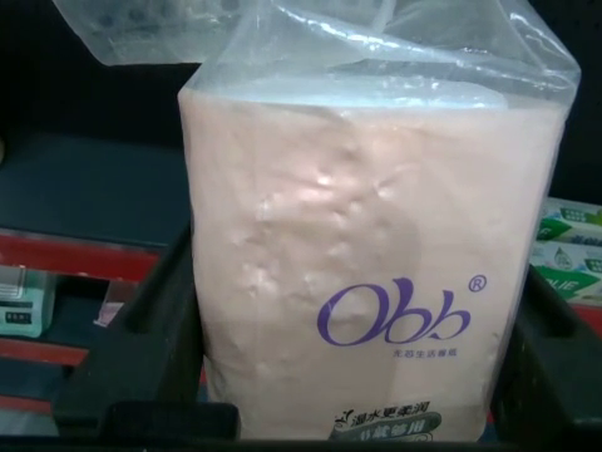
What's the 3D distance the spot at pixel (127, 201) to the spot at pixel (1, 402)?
100.4 cm.
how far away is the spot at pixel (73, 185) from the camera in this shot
44.8 cm.
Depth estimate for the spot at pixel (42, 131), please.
48.3 cm.
